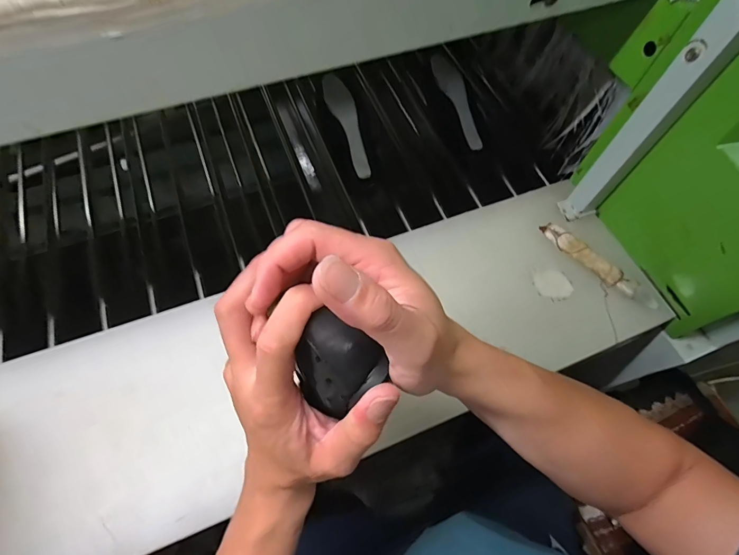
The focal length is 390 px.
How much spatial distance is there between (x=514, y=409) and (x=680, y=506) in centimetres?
16.2

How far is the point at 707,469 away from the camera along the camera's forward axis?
12.09 inches

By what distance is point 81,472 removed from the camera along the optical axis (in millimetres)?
390

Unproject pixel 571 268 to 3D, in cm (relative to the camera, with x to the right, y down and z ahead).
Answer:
(26.5, -1.2, 51.0)

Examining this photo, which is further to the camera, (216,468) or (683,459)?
(216,468)

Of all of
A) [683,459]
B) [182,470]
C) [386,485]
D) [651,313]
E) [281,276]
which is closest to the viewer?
[281,276]

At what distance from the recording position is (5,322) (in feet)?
1.73

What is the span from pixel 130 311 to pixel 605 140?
0.73 meters

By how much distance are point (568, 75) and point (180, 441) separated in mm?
681

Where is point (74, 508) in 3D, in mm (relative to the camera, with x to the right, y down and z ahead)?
(-283, 221, 374)

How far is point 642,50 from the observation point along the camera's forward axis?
0.42m

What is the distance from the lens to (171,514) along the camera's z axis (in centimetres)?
38.4

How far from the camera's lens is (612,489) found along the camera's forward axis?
308 millimetres

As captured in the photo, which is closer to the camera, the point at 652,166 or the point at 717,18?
the point at 717,18

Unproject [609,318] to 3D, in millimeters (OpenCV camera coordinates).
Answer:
(298, 51, 482)

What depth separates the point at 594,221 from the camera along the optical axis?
0.55 meters

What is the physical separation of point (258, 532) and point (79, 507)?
0.23 meters

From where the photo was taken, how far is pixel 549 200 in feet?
1.86

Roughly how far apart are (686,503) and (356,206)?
503mm

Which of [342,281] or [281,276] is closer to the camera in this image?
[342,281]

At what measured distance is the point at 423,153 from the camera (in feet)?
2.08

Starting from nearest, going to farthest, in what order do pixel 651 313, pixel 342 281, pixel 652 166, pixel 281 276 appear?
1. pixel 342 281
2. pixel 281 276
3. pixel 651 313
4. pixel 652 166

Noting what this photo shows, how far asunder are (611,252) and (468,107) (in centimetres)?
32.0
